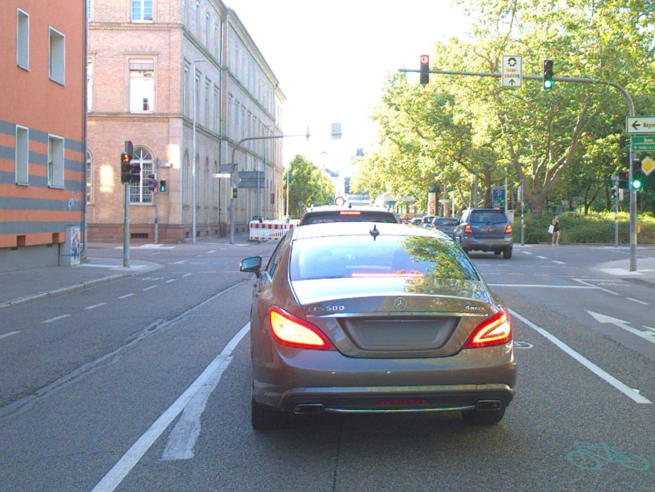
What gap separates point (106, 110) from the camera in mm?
44595

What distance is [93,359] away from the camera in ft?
33.4

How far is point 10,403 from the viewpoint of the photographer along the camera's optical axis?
26.0 feet

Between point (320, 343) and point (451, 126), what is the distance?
6074 centimetres

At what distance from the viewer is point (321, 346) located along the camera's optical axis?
5.68 metres

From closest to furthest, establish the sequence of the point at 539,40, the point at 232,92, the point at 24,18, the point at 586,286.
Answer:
the point at 586,286, the point at 24,18, the point at 539,40, the point at 232,92

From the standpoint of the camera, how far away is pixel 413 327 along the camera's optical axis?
18.9ft

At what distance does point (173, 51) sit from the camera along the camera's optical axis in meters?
44.3

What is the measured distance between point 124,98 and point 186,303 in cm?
3029

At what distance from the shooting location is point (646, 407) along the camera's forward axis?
23.8 feet

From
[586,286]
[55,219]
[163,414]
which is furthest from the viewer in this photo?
[55,219]

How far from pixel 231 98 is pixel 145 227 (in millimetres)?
17001

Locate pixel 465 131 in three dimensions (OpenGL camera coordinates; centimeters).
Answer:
(998, 789, -6497)

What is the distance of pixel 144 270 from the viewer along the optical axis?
2608cm

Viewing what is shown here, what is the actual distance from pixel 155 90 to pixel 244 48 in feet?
71.3

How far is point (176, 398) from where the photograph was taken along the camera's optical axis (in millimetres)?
7812

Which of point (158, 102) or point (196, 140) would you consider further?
point (196, 140)

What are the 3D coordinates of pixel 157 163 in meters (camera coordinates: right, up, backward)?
(-8.24, 3.84, -44.50)

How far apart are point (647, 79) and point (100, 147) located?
92.0ft

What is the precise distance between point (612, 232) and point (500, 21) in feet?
41.5

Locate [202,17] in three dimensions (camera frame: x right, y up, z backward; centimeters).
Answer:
(-687, 1199, -4991)

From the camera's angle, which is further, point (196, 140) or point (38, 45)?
point (196, 140)
